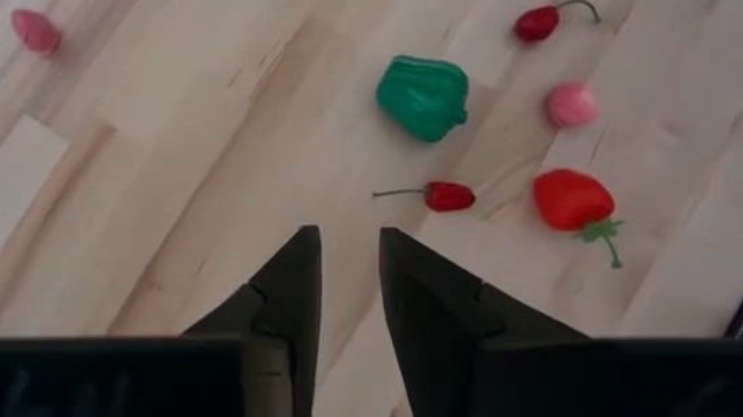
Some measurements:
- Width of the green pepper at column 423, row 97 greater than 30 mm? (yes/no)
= Yes.
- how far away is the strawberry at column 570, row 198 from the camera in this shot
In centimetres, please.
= 26
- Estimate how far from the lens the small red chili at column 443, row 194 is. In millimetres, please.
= 284
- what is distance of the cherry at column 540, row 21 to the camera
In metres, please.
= 0.29
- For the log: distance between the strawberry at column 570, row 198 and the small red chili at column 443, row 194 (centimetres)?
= 7
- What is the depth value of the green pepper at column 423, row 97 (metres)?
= 0.26
